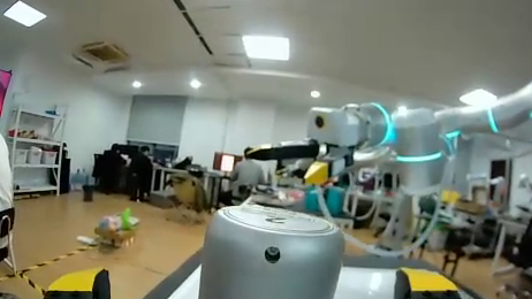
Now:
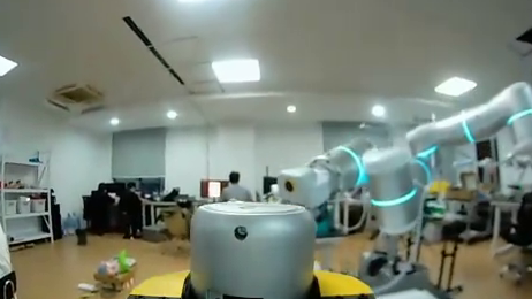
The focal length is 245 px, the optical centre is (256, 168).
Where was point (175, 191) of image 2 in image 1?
[188, 160]
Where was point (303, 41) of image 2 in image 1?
[336, 27]
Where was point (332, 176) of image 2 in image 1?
[361, 123]
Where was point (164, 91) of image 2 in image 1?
[190, 59]
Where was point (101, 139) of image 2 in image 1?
[121, 101]
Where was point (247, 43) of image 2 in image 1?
[280, 20]
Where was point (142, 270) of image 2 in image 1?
[143, 233]
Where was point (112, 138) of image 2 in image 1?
[132, 101]
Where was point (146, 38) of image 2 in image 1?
[181, 2]
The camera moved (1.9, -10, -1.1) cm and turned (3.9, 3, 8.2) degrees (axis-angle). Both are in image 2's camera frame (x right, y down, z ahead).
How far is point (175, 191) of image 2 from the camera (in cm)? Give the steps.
Same point in image 1: (188, 160)
Lens distortion: small
Corrected for the turn = (188, 160) rotated by (-3.9, -3, -8.2) degrees = (175, 188)
Disparity in y = 188 − 191 = -3 px, too small to triangulate
Depth ≈ 489.8 cm
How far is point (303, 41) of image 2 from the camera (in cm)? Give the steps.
Same point in image 1: (336, 27)
Lens distortion: too large to triangulate
Depth ≈ 245.2 cm
